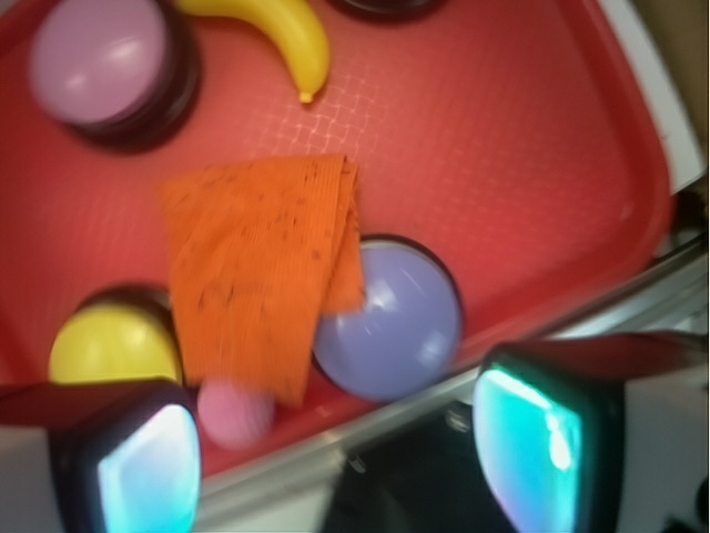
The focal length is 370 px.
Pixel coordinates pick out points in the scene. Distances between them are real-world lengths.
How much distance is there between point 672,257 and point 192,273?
27.2 cm

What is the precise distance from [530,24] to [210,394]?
26.3cm

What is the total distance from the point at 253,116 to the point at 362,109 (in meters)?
0.06

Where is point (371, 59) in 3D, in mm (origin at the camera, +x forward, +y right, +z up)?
(192, 18, 114)

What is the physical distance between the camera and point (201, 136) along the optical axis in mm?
198

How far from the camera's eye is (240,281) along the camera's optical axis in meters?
0.17

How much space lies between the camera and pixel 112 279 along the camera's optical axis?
208mm

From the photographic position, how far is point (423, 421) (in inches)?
7.91

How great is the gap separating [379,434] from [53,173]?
0.793ft

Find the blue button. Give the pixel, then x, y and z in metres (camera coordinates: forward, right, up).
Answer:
(395,328), at (0.171, 0.027, -0.026)

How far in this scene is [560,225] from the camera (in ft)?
0.66

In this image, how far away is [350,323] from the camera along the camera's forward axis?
16.9 centimetres

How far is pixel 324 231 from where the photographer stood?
159 millimetres

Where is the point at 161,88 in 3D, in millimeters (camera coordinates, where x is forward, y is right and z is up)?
(174, -87, 91)

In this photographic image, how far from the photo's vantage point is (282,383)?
0.494 feet
